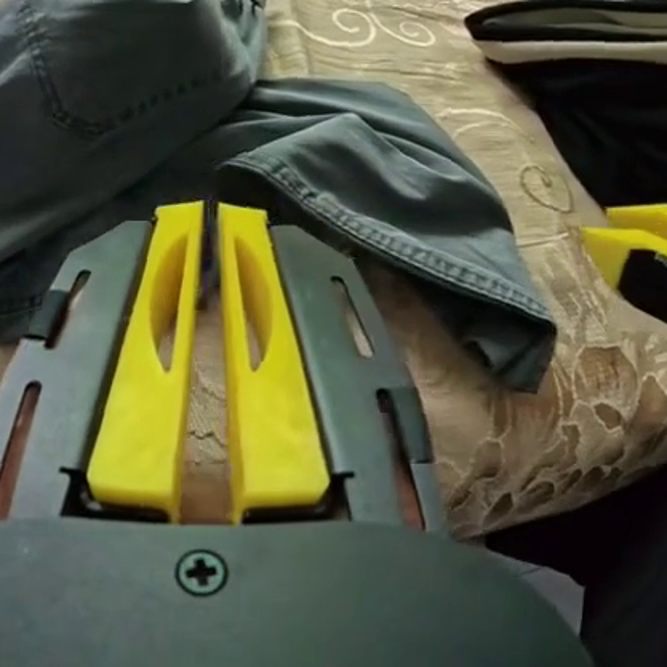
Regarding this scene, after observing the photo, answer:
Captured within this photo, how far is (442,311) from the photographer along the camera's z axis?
31.3 centimetres

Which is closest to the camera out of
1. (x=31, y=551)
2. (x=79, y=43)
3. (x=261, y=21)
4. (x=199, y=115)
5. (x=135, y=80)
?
(x=31, y=551)

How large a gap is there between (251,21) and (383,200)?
24.2cm

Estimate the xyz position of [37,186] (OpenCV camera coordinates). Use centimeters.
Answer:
(-17.7, -8.4, 22.0)

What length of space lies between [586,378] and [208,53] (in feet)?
1.22

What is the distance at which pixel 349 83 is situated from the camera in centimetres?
35.6

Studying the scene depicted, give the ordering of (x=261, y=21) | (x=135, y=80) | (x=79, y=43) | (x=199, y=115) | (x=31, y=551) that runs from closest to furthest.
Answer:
(x=31, y=551)
(x=79, y=43)
(x=135, y=80)
(x=199, y=115)
(x=261, y=21)

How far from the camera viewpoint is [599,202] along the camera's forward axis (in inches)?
16.44

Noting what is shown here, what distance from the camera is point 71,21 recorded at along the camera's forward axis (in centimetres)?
18.9

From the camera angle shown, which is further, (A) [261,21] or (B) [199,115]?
(A) [261,21]

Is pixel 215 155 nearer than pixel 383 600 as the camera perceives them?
No

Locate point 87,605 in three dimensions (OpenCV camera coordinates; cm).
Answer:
(-2.8, 3.7, 4.8)

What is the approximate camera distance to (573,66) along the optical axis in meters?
0.40

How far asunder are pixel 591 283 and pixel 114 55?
0.41 meters

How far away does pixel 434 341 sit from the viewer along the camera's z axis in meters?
0.31

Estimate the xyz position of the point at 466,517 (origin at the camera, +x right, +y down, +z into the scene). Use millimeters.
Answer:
(101, 135, 323)

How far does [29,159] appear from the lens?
210 millimetres

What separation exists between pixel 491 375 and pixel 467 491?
8.0 cm

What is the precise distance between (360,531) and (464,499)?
0.28 metres

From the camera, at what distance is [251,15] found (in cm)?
36.1

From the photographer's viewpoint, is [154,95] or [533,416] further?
[533,416]

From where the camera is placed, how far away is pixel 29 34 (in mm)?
183

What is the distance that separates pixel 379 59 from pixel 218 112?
0.22 m
